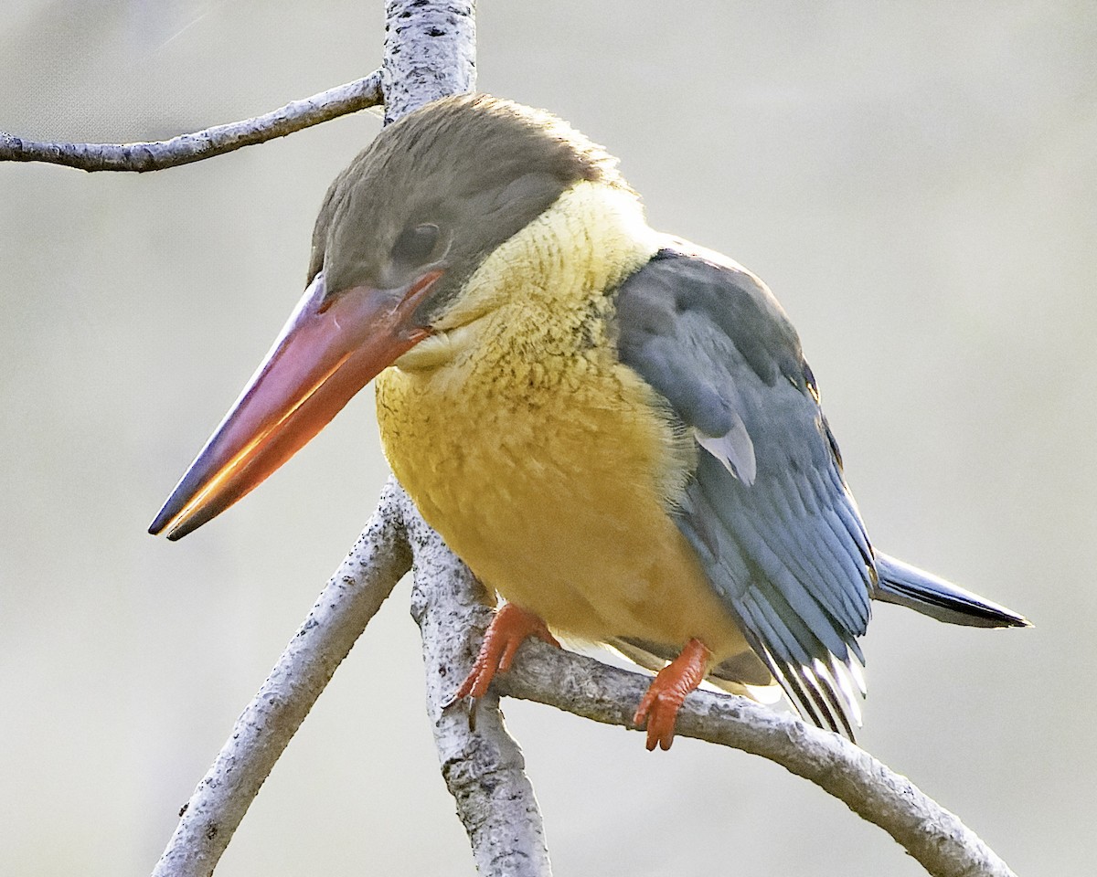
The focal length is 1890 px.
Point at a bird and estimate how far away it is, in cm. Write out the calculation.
Position in the image: (577, 416)
Opposite edges: (320, 212), (860, 652)
Span in pixels = √((860 - 320)² + (652 - 212)²) = 697 px
True span ≈ 16.0 cm
Depth = focal length × true span / span in pixels = 1890 × 16.0 / 697 = 43.4 cm
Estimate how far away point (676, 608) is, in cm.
44.7
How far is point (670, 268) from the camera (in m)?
0.452
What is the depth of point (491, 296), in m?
0.430
